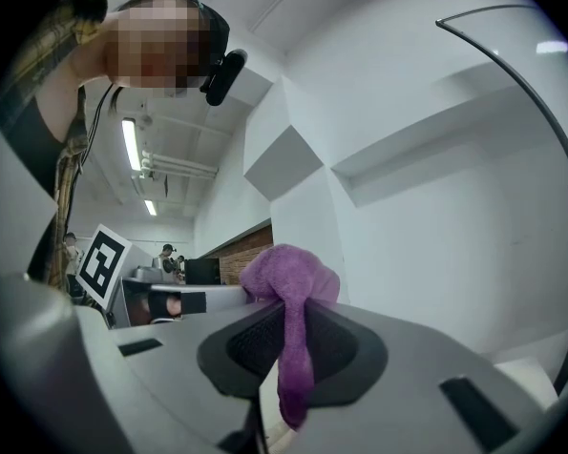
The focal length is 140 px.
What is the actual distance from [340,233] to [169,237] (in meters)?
6.04

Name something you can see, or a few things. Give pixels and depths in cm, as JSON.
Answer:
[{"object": "cloth", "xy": [286, 274], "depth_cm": 10.7}]

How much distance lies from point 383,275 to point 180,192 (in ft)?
15.13

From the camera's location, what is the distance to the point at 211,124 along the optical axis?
1.80 metres

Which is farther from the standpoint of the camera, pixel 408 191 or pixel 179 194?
pixel 179 194

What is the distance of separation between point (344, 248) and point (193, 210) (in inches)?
207.48

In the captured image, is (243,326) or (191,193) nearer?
(243,326)

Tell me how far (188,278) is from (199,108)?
2234 millimetres

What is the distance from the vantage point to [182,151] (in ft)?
7.50

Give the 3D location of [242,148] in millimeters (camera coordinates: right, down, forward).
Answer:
(-473, -891, 1505)

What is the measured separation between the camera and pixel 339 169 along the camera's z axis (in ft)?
1.80

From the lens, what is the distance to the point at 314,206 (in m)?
0.56

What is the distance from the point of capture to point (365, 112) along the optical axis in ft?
1.37

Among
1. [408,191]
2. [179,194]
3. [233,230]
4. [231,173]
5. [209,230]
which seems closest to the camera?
[408,191]

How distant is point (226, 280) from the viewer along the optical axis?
204.5 centimetres

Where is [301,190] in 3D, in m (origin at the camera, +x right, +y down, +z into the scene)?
(0.075, -0.163, 0.624)

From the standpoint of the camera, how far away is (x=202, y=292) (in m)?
0.11

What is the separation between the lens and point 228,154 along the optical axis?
1966 millimetres
